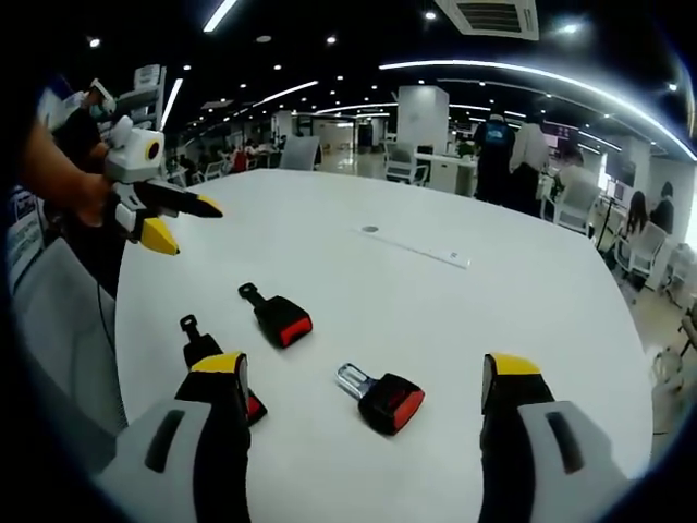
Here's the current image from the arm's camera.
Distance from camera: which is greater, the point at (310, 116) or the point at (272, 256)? The farther one is the point at (310, 116).
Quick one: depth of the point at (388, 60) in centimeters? Looks like 367 cm.
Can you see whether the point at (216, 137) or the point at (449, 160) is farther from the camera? The point at (216, 137), I'd say.
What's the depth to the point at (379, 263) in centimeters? The depth is 42 cm.
